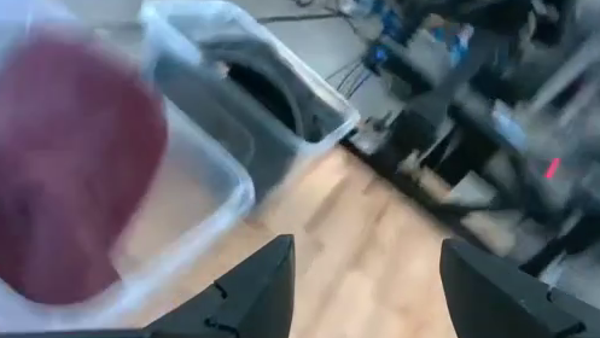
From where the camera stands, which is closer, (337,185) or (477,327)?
(477,327)

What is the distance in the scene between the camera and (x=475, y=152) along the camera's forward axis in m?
1.064

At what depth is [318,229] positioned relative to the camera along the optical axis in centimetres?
65.5

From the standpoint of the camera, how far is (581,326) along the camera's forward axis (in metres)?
0.057

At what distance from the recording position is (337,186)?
79.6 centimetres

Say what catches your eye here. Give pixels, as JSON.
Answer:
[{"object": "maroon bin", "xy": [75, 146]}]

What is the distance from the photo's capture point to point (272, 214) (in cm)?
63.2

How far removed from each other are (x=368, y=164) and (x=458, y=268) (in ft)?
2.682

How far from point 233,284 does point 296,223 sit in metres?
0.569

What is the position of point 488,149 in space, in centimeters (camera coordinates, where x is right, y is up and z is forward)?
(52.8, 5.6, 105.1)

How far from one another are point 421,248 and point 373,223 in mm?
118

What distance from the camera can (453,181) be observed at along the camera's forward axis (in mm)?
1115

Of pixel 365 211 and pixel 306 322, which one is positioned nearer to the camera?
pixel 306 322

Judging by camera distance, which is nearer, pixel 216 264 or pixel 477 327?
pixel 477 327

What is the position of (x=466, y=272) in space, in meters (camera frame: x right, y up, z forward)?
(0.038, -0.024, 0.086)

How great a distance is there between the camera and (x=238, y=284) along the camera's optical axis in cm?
7.5

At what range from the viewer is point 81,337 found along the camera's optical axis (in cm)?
3.6
